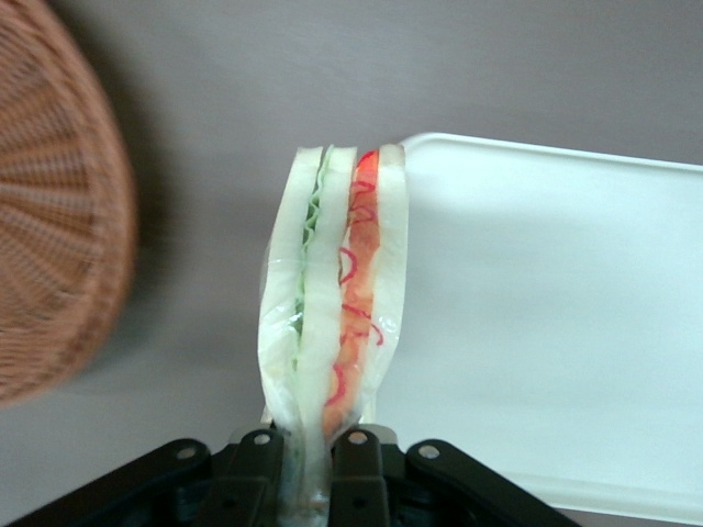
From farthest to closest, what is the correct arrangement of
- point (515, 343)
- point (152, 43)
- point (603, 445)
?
point (603, 445), point (515, 343), point (152, 43)

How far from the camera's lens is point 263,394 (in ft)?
1.063

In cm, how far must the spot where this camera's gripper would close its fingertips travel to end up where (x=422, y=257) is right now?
14.8

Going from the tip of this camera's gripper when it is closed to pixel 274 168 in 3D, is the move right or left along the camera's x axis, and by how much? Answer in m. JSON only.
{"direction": "left", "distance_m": 0.039}

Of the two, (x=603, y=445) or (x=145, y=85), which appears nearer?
(x=145, y=85)

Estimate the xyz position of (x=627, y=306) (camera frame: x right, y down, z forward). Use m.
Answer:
(0.187, 0.026, 0.290)

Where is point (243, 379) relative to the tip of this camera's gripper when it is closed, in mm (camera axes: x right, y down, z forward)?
(-72, 31, 157)

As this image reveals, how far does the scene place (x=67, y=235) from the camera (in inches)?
10.93

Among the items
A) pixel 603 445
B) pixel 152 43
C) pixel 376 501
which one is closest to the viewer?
pixel 376 501

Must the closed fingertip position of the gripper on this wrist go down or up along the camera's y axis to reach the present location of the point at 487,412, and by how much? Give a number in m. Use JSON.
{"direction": "down", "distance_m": 0.056}

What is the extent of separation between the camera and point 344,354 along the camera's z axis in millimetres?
127

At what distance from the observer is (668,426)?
31.7cm

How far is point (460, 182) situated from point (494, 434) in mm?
195

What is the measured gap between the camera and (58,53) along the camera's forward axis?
0.665 ft

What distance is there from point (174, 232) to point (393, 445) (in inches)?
8.85

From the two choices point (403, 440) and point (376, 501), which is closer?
point (376, 501)

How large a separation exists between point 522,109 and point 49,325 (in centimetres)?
33.4

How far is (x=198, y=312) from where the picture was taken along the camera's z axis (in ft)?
1.001

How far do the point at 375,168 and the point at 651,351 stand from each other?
0.261 metres

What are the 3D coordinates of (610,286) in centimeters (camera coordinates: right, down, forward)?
(17.3, 1.1, 28.6)

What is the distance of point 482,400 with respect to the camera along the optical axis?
31.7 centimetres

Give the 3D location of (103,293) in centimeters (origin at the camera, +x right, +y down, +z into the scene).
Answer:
(-14.3, 1.4, 24.1)

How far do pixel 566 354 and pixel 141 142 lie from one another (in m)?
0.322

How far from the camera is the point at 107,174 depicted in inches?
8.62

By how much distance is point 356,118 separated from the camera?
0.262m

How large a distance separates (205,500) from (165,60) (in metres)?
0.256

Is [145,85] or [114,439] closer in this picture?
[145,85]
